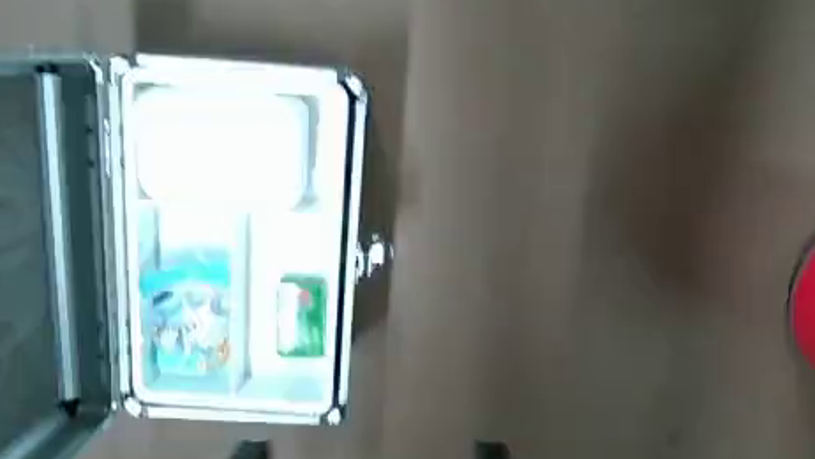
- the green-and-white packet at [302, 316]_width: 1.5 inches
- the green-and-white packet at [302, 316] camera depth: 19.4 inches
